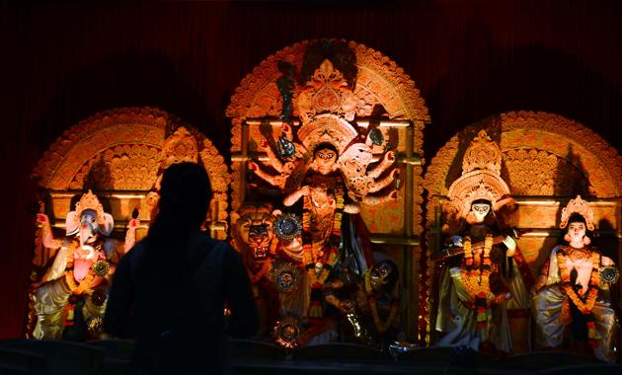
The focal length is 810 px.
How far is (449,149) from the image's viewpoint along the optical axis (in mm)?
7266

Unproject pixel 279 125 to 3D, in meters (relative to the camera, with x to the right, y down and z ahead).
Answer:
(-0.29, -0.57, 7.46)

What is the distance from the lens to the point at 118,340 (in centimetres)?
452

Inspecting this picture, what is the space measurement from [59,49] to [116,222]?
1903 mm

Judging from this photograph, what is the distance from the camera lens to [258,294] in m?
7.19

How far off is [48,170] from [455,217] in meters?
3.78

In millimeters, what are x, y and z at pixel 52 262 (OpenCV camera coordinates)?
(-2364, 682, 7414)

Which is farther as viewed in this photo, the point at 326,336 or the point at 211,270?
the point at 326,336

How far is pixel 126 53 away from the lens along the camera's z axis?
812cm

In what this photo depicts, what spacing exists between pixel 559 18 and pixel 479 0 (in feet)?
2.51

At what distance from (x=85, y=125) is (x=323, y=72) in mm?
2295

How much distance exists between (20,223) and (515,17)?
17.1ft

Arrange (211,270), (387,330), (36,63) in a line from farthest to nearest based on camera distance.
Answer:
(36,63) > (387,330) > (211,270)

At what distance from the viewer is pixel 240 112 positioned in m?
7.41

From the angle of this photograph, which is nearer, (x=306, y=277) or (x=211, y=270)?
(x=211, y=270)

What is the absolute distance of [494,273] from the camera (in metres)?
6.98

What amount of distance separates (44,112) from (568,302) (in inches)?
209

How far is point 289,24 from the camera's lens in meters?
7.83

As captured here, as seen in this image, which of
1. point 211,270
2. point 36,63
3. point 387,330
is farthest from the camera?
point 36,63

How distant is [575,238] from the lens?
6934 millimetres

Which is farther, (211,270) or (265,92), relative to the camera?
(265,92)

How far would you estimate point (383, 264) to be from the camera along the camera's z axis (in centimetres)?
695

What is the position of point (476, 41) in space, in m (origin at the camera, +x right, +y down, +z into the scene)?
(1.58, -1.39, 7.73)
